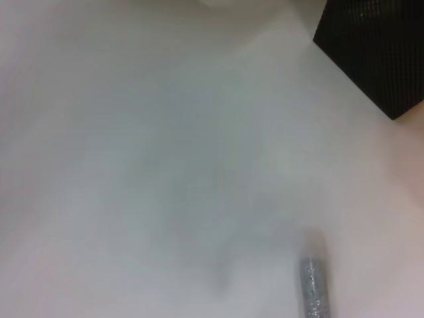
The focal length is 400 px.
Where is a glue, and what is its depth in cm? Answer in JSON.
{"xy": [311, 285], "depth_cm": 22.6}
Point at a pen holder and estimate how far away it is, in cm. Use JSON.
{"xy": [378, 45], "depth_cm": 20.3}
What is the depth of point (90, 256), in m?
0.241
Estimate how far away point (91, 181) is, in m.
0.250
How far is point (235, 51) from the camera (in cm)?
25.8
